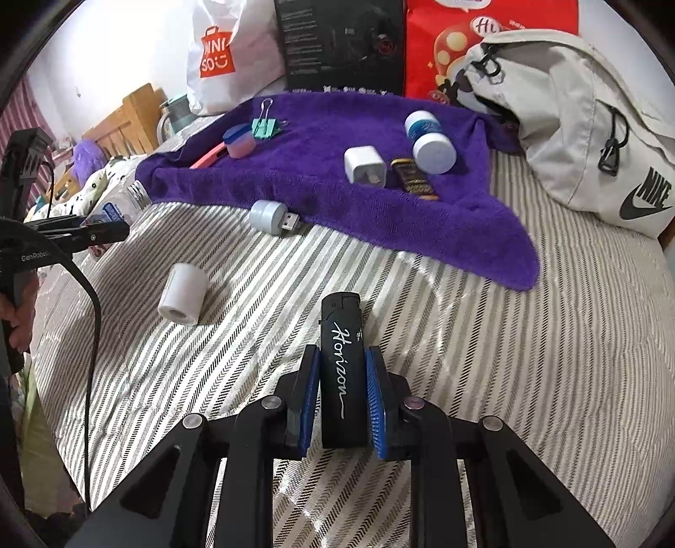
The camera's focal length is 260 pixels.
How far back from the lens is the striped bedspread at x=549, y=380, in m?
0.109 meters
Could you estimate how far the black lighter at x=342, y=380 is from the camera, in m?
0.110 meters
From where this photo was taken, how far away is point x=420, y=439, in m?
0.062 meters
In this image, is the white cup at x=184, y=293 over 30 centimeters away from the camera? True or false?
false
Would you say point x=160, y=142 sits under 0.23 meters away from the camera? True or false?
false
